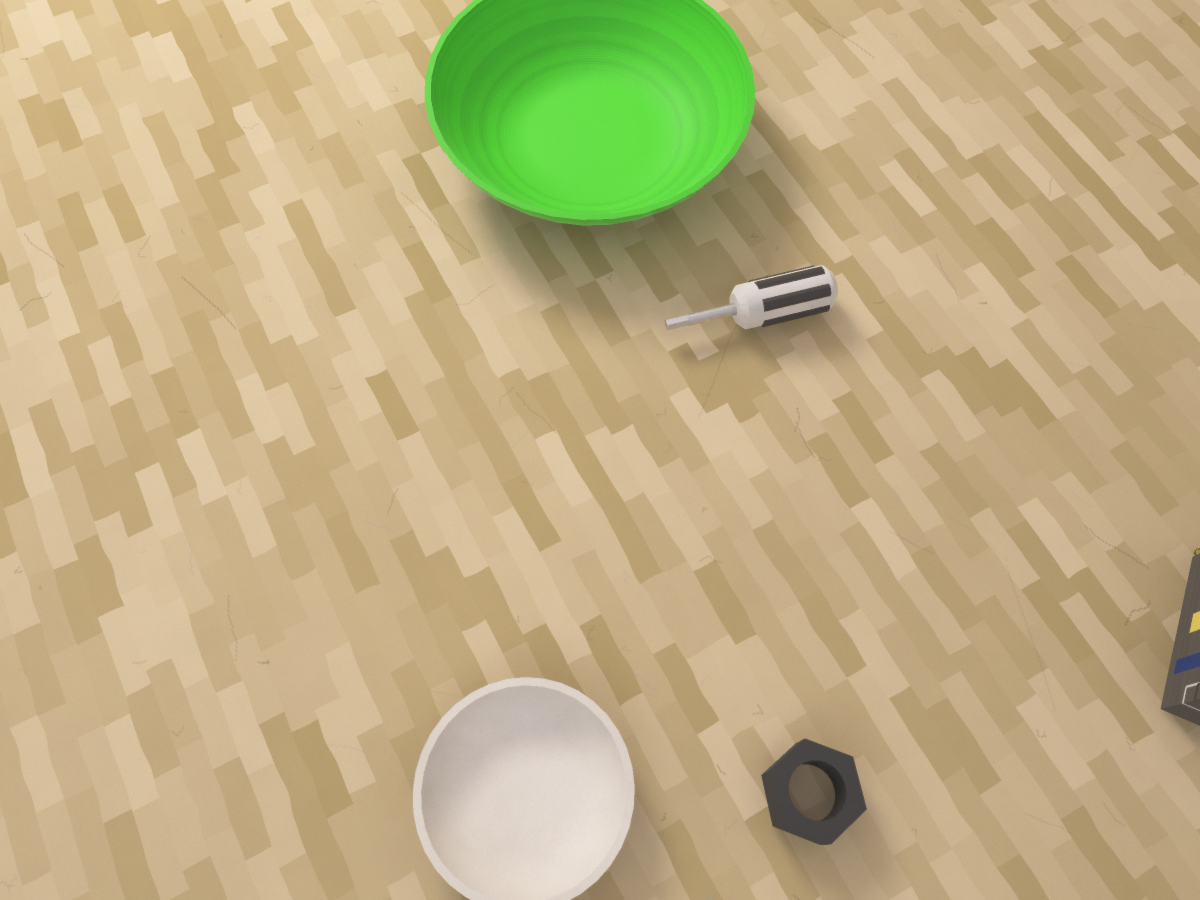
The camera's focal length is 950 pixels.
Q1. distance camera point 1124,195
A1. By my estimate, point 1124,195 is 474 millimeters from the camera.

Q2. Between the bowl at 589,103 and the nut at 840,780, what's closest to the camera?
A2. Between the nut at 840,780 and the bowl at 589,103, the nearer to the camera turns out to be the nut.

Q3. What distance is the screwdriver at 772,299 from the camera at?
A3. Looking through the camera, the screwdriver at 772,299 is about 422 millimeters away.

Q4. Is point 602,702 more in the foreground than point 957,252? True or false?
A4. true

Q5. Point 441,101 — depth?
A5. Point 441,101 is at a depth of 454 millimeters.

Q6. Compute the depth of point 857,351 in camera coordinates.
A6. The z-distance from the camera to point 857,351 is 436 millimeters.

Q7. Where along the depth axis is point 597,90, counting from the camera?
A7. The camera is separated from point 597,90 by 490 millimeters.

